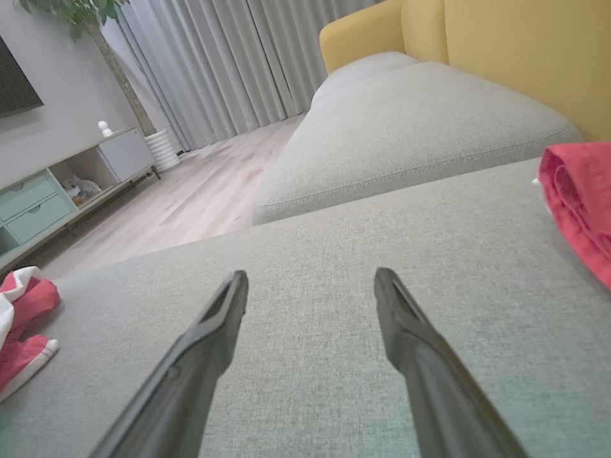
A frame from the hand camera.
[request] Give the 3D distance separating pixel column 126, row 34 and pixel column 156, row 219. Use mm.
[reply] 2587 mm
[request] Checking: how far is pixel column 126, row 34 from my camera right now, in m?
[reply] 3.331 m
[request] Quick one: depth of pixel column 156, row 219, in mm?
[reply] 1910 mm
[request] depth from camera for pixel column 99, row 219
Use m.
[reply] 2.421 m
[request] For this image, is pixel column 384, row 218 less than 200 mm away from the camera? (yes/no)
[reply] no
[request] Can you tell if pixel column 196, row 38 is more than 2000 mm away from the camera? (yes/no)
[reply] yes
